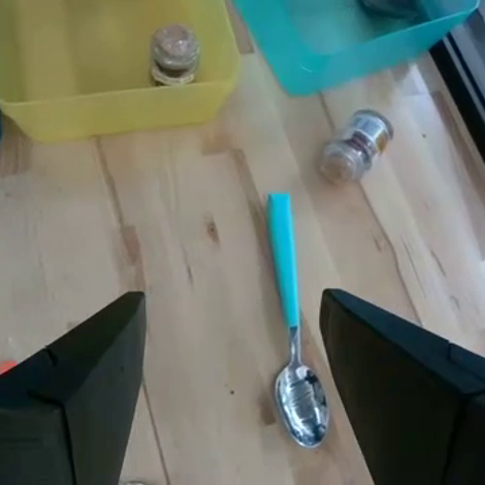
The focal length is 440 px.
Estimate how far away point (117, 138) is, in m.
0.38
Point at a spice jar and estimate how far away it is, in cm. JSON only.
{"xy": [352, 152], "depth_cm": 36.1}
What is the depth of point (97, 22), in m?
0.41
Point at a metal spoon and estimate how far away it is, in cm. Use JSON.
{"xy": [301, 399], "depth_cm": 31.2}
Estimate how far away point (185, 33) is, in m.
0.34
